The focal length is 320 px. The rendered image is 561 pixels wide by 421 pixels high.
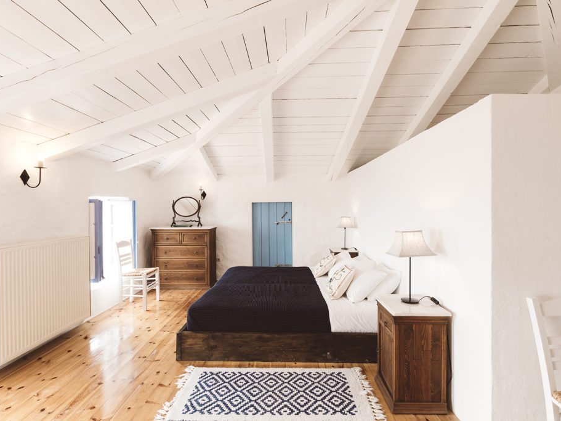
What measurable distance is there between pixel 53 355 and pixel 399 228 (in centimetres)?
349

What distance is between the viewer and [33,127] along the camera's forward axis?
8.72ft

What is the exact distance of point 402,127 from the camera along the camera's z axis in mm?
3911

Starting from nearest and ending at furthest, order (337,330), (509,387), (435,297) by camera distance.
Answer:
(509,387), (435,297), (337,330)

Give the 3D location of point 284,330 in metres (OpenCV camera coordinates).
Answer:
(0.03, 1.07, 2.85)

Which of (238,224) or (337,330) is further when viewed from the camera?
(238,224)

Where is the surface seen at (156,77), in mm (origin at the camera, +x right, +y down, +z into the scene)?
(-931, -992, 2366)

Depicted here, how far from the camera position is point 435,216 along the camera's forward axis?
2392 millimetres

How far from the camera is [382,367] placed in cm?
249

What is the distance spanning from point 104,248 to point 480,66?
4.90 m

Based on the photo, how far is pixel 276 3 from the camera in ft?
6.00

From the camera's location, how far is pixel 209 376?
8.54 feet

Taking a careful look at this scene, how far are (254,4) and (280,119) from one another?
198 cm

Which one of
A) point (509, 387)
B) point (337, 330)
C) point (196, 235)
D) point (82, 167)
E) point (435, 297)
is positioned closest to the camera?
point (509, 387)

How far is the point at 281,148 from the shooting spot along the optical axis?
466 cm

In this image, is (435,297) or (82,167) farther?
(82,167)

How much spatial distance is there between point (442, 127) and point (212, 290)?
2.63m

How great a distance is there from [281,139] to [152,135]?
1.66m

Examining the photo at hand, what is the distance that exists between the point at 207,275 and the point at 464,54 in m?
4.48

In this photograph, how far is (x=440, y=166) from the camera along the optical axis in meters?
2.31

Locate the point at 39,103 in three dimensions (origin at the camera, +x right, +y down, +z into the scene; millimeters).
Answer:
(-1759, -779, 2273)

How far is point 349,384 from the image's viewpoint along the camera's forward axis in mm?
2484

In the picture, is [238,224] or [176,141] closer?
[176,141]
